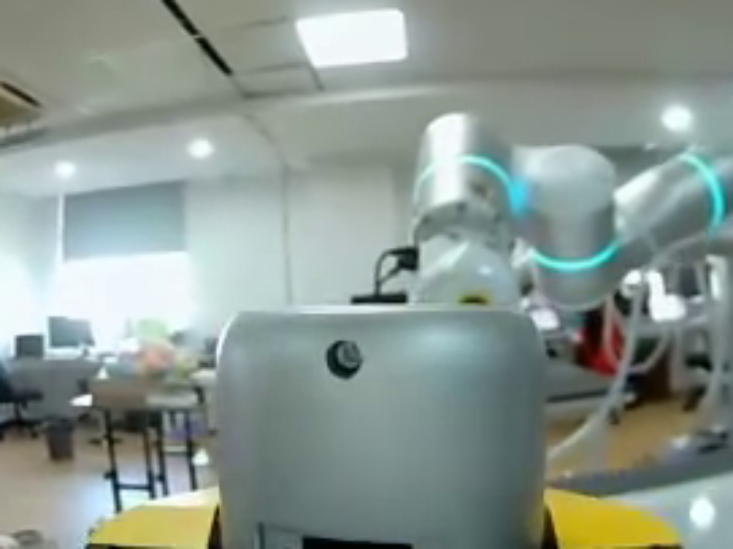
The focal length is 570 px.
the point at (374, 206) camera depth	5.07 metres
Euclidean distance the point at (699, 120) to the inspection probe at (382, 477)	5.46 metres
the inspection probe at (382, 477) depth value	0.07 metres
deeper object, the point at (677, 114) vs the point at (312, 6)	The point at (677, 114)
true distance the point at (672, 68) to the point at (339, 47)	2.43 metres
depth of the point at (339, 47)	3.28 metres
